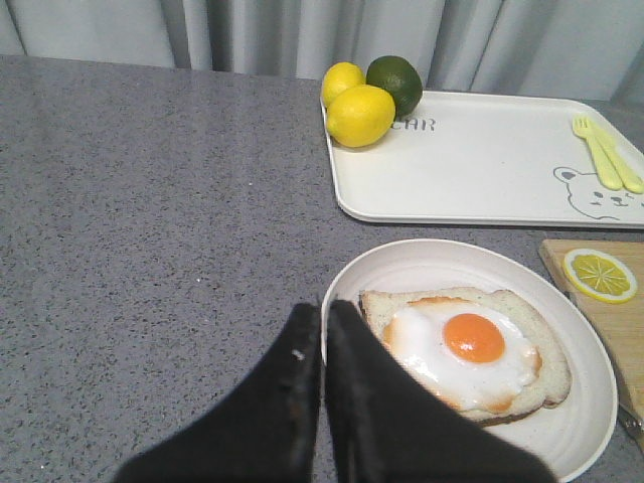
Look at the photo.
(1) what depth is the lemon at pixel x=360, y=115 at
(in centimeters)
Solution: The camera is 51.9 centimeters from the lemon at pixel x=360, y=115.
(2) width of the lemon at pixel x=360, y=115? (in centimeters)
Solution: 7.3 centimeters or so.
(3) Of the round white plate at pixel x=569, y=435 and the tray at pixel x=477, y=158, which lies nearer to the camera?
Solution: The round white plate, it seems.
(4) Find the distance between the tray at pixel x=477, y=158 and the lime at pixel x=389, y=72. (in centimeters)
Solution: I get 14.2 centimeters.
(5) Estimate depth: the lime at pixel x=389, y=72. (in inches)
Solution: I'd estimate 22.8 inches.
